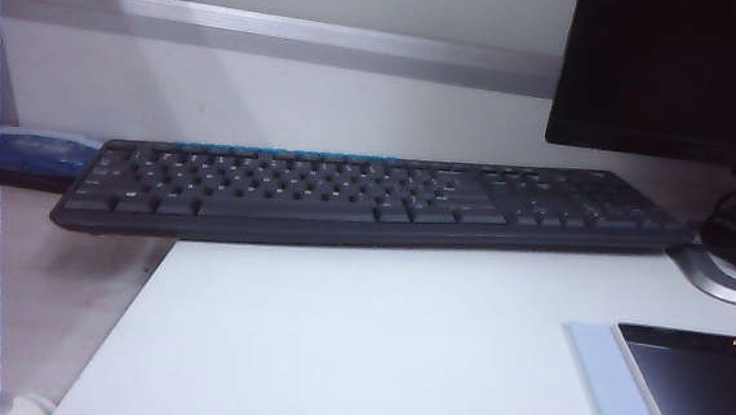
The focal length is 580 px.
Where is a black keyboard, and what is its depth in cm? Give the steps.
Location: (362, 197)
Opposite edges: (73, 184), (679, 222)
Apparent span = √((679 - 73)² + (222 - 184)²) = 607 px
Actual span ≈ 42.6 cm
Distance from the camera = focal length · actual span / apparent span = 580 · 42.6 / 607 = 40.7 cm
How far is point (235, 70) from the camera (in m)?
0.541
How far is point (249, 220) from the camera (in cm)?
37.0
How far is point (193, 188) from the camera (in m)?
0.386
